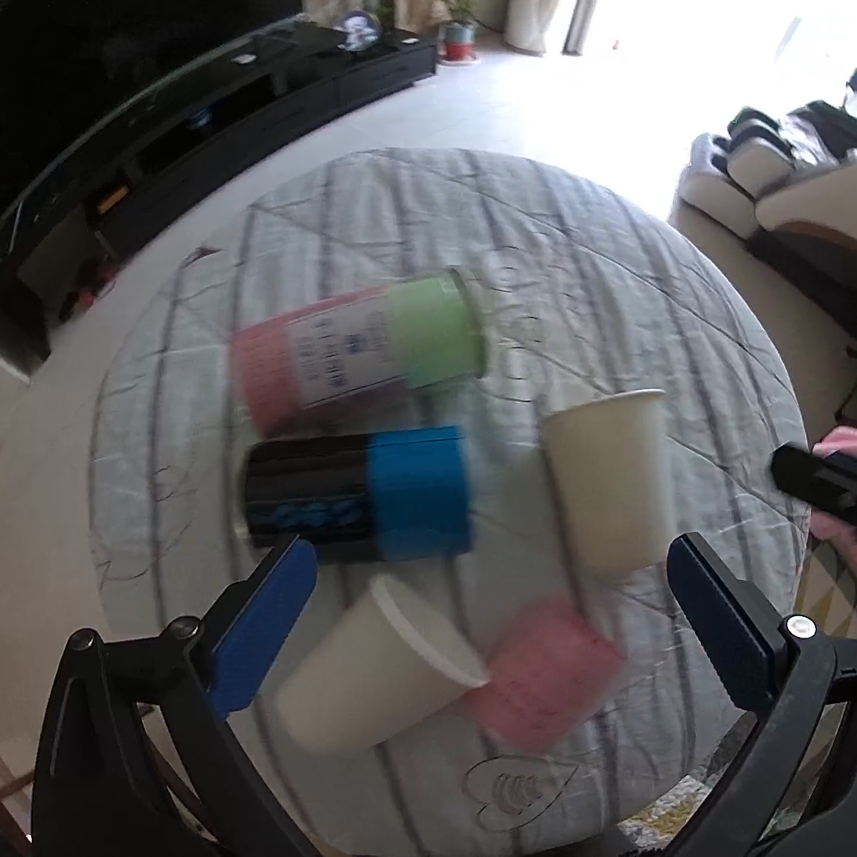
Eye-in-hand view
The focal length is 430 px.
Which one is more in the foreground, the white paper cup located at (392, 662) or the green lid?
1: the green lid
2: the white paper cup
Answer:
2: the white paper cup
Measure the width of the green lid from the image.
1: 21 centimetres
2: 4 centimetres
3: 2 centimetres
4: 10 centimetres
Answer:
2: 4 centimetres
The striped grey cloth located at (599, 297) from the white paper cup located at (392, 662), distance?
1: 37 centimetres
2: 27 centimetres
Answer:
2: 27 centimetres
